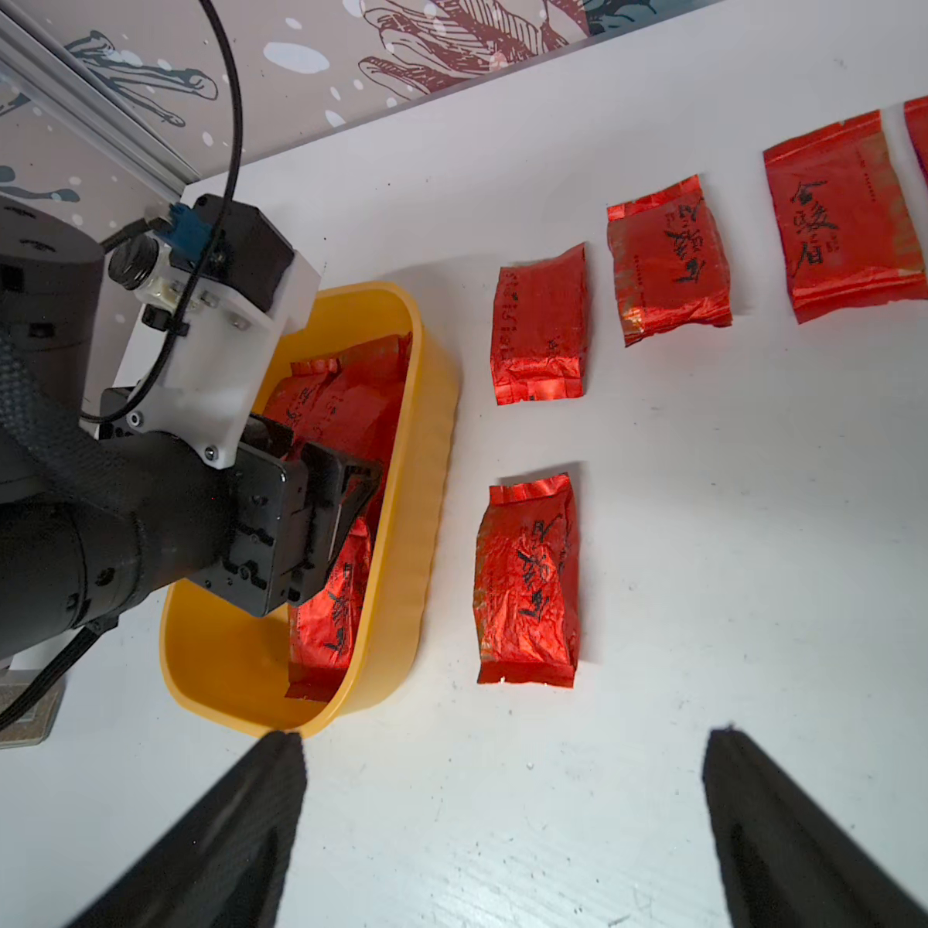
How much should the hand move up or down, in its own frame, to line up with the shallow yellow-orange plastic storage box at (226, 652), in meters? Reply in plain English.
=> The gripper's vertical error to the shallow yellow-orange plastic storage box at (226, 652), expressed in its own frame, is 0.164 meters down.
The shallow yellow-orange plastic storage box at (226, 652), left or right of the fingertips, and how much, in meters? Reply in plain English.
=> For the fingers to line up with the shallow yellow-orange plastic storage box at (226, 652), the hand should shift 0.176 meters left.
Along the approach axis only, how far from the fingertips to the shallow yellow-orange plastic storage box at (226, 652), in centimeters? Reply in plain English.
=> For the fingertips to be even with the shallow yellow-orange plastic storage box at (226, 652), the arm must advance 18.2 centimeters.
